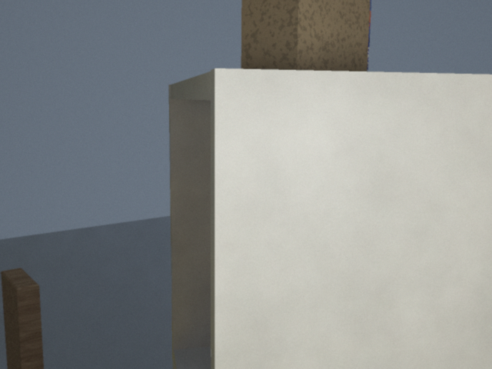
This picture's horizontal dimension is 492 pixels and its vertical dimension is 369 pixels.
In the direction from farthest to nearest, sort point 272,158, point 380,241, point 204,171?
point 204,171 → point 380,241 → point 272,158

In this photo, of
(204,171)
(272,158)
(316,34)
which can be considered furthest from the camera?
(204,171)

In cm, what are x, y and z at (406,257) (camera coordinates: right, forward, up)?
(9.2, 30.4, -4.2)

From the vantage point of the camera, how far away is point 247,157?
0.275m

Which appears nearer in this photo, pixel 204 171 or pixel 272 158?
pixel 272 158

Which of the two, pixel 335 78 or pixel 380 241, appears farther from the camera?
pixel 380 241

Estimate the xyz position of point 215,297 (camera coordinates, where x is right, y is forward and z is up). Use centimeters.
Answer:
(-1.6, 28.4, -6.0)

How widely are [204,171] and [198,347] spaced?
0.212 m

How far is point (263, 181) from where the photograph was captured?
0.279 metres

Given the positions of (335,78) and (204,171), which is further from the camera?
(204,171)

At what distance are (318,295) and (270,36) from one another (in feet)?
0.612

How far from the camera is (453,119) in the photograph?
29.7 centimetres

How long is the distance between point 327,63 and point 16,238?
4797 mm

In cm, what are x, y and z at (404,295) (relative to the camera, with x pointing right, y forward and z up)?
(9.3, 30.8, -6.5)

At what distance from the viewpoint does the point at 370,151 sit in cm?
28.9

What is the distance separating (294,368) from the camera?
0.300 m

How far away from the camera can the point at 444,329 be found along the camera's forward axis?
31.7 centimetres

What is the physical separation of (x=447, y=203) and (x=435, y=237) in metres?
0.021

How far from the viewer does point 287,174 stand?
0.281m

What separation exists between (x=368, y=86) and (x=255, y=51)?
0.415 ft

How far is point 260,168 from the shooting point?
0.911 ft

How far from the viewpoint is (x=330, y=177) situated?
287 millimetres

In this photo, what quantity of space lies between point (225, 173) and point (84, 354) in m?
2.578
